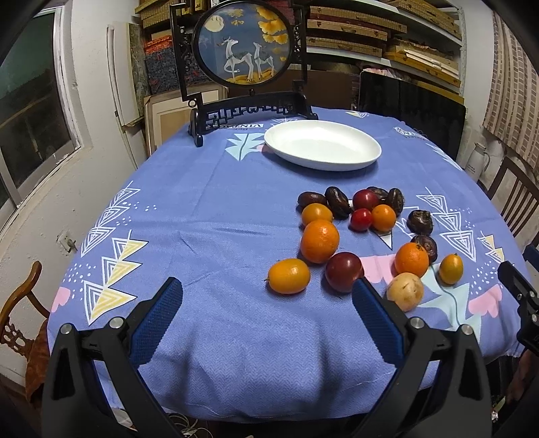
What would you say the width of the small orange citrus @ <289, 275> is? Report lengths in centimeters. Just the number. 4.3
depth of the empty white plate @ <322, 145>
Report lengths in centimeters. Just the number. 45.0
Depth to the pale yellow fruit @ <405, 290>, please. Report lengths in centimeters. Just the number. 16.0
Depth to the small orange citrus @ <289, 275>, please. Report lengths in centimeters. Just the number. 18.8
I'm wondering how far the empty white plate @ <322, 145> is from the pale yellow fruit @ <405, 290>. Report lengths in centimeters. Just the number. 38.1
